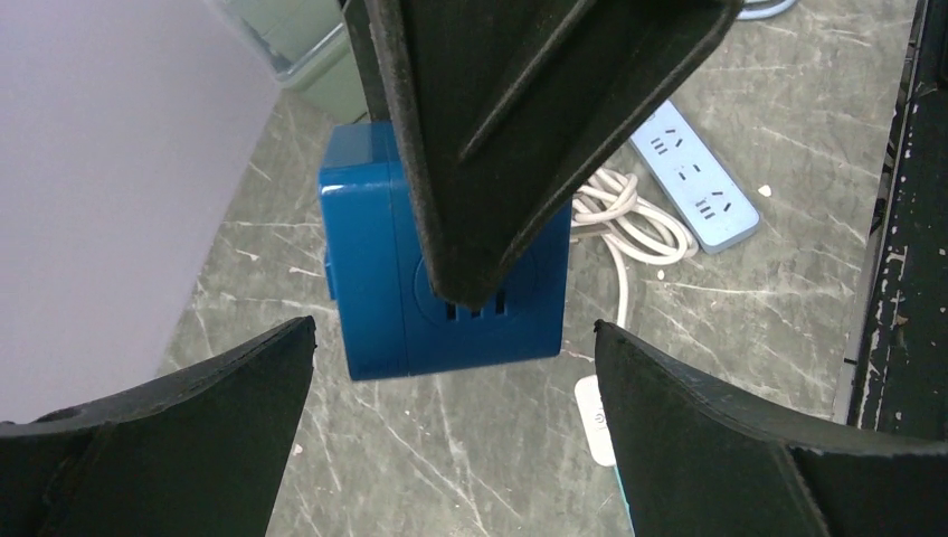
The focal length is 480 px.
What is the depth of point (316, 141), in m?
0.64
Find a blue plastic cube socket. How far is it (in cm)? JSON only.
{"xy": [413, 335], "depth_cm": 12.2}
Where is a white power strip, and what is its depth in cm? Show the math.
Pixel: (712, 204)
Edge pixels: (669, 197), (717, 161)
Size in the image = √((717 - 669)² + (197 - 161)²) = 60 px
True size ≈ 4.7 cm
Distance = focal length × true size / size in the image = 480 × 4.7 / 60 = 37.6 cm
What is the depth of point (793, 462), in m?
0.06
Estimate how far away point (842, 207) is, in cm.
36.6
